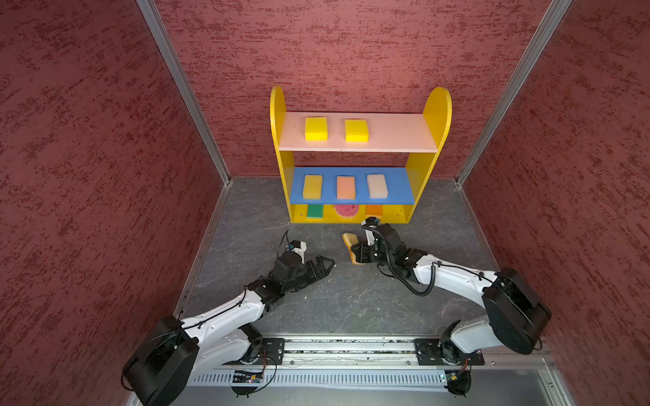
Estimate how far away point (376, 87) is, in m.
0.91
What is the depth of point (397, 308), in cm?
84.4
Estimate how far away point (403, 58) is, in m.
0.83
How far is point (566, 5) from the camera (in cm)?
71.0
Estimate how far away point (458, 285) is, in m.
0.53
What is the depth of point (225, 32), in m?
0.78
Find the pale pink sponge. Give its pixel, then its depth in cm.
(377, 185), 99.1 cm
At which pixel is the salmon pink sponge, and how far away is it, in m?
(346, 185), 0.983 m
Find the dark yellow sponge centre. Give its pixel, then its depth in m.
(312, 188), 0.980 m
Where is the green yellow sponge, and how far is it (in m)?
(315, 211), 1.071 m
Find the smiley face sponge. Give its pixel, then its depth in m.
(344, 211), 1.048 m
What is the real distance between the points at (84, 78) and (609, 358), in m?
1.40
